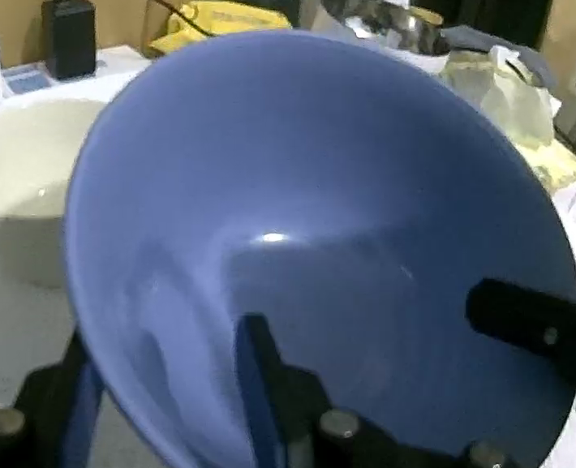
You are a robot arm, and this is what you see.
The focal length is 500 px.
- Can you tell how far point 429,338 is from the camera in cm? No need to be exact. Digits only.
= 19
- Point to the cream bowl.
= 18,169
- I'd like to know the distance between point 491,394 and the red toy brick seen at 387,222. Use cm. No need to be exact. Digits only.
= Not in frame
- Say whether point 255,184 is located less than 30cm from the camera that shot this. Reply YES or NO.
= YES
